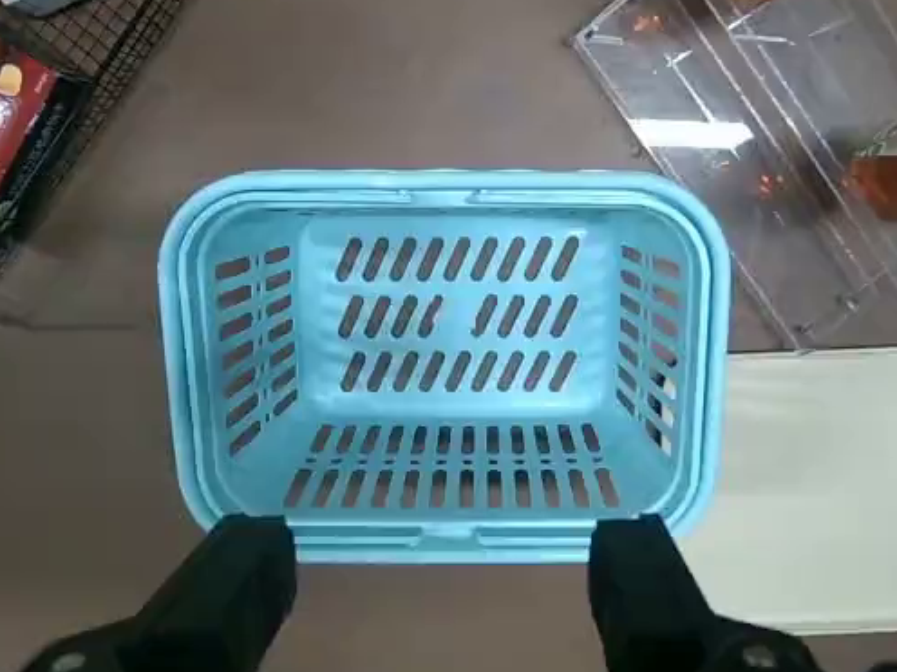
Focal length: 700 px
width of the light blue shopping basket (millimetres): 321
